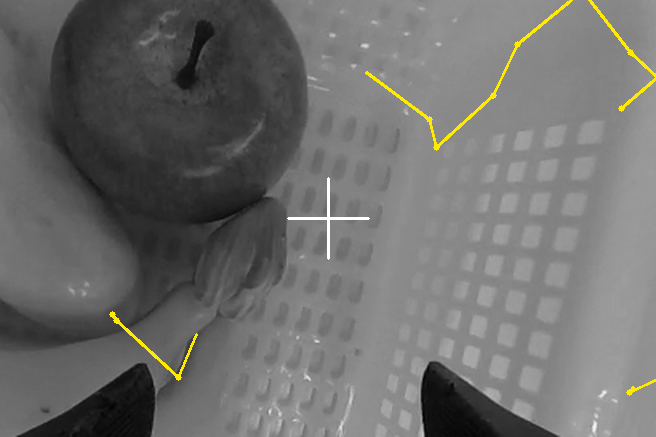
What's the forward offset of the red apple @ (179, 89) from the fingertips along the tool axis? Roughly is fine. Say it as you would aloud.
Eight centimetres

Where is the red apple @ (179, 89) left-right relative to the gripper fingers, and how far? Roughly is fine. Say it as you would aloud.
Left: three centimetres

